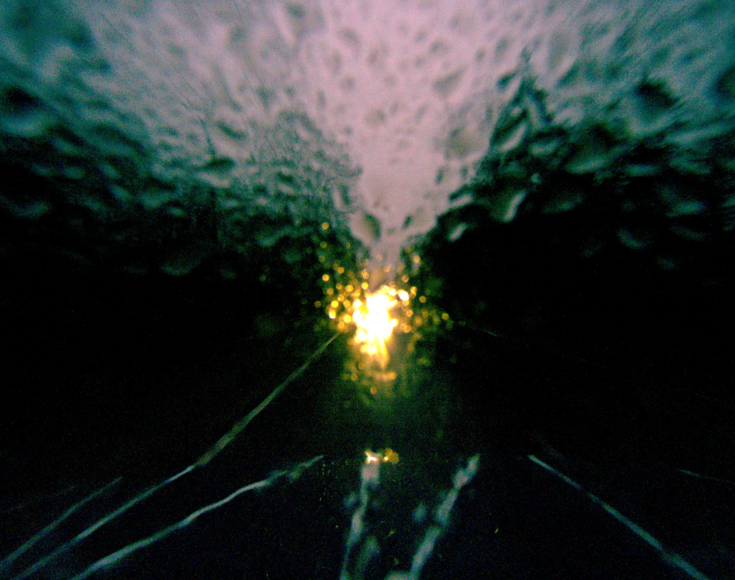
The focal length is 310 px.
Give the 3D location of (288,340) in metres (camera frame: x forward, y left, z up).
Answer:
(13.29, 3.41, -2.20)

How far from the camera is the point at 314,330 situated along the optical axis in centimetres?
1691

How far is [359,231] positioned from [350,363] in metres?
35.5

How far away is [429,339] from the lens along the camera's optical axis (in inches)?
454

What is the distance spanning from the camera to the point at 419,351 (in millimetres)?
9168

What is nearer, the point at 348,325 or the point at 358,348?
the point at 358,348

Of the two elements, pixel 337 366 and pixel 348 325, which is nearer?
pixel 337 366

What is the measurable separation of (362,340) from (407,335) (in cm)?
210

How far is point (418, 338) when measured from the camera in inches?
470

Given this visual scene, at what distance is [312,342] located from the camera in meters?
12.1

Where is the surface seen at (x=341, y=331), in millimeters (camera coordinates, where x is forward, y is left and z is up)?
(15207, 1284, -2082)

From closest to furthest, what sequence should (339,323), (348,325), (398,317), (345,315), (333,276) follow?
(348,325) < (339,323) < (398,317) < (345,315) < (333,276)

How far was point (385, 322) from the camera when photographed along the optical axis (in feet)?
66.0

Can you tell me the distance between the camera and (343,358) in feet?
27.9

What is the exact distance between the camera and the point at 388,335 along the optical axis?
1323cm

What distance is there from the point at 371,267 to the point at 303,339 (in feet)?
209

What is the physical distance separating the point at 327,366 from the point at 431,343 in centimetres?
443

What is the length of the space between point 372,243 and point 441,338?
61753 mm

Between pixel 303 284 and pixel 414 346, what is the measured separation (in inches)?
1297

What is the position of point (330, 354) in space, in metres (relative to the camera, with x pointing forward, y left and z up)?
(9.07, 1.10, -1.94)

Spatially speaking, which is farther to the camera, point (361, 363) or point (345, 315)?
point (345, 315)

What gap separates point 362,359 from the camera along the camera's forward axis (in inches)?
323

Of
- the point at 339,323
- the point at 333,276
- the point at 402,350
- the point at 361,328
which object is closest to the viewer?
the point at 402,350
